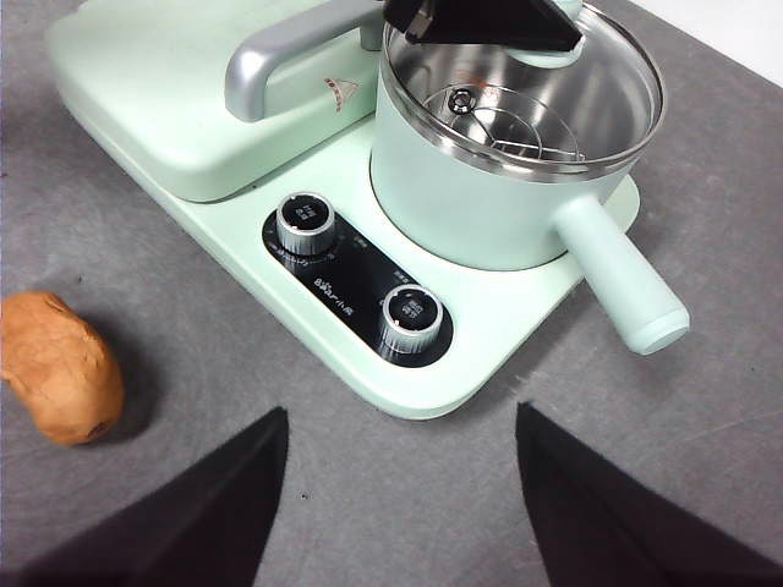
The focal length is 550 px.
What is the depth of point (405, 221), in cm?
33.5
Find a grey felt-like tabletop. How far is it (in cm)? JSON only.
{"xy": [734, 405], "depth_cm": 37.9}
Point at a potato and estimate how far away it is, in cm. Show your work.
Pixel: (55, 367)
Endpoints: (9, 296), (104, 432)
Size in pixels = sqrt((104 - 9)^2 + (432 - 296)^2) = 166 px
Real size ≈ 9.1 cm
Depth = focal length * real size / size in pixels = 550 * 9.1 / 166 = 30.2 cm
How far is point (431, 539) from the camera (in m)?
0.305
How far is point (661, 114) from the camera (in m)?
0.292
